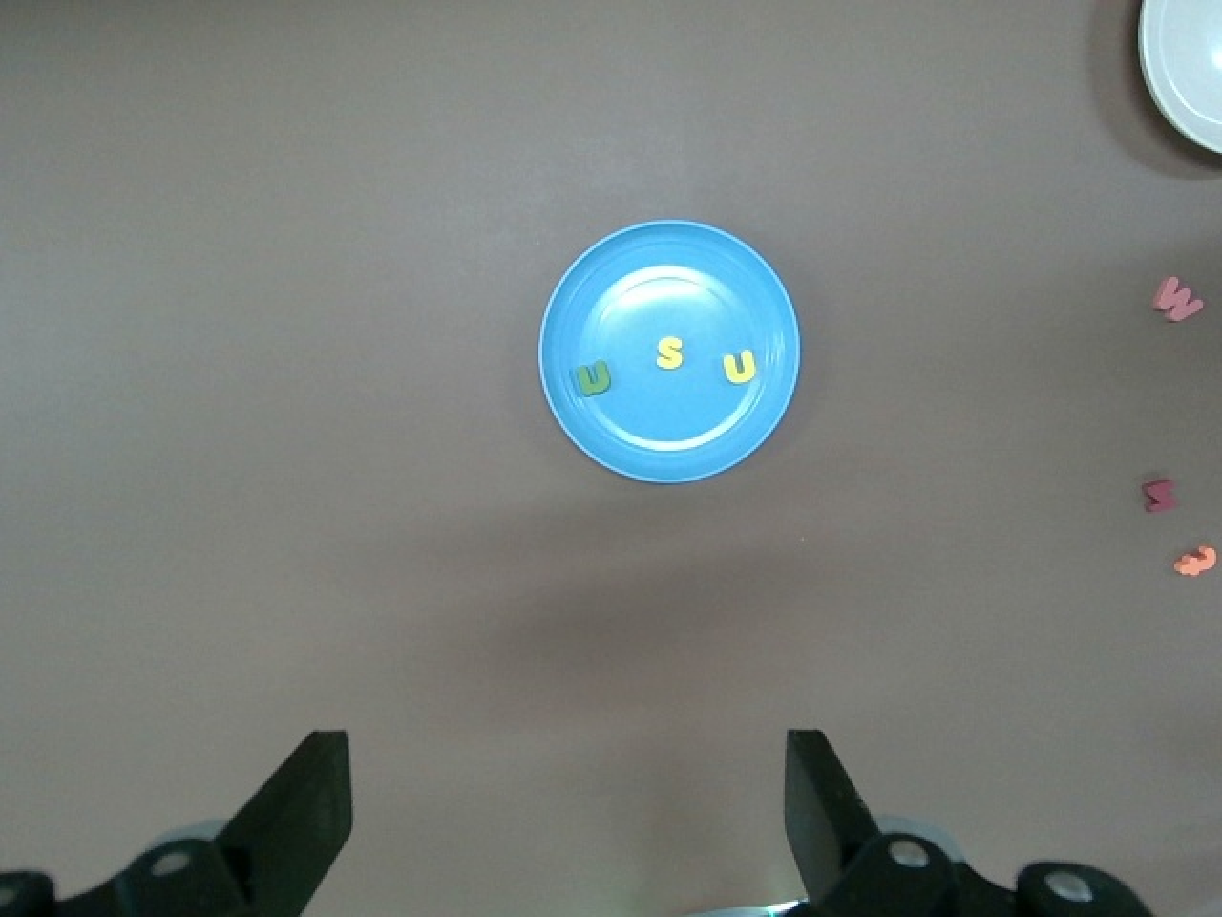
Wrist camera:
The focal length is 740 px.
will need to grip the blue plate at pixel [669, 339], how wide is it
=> The blue plate at pixel [669, 339]: about 19.7 cm.
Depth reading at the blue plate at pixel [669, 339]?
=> About 57.7 cm.
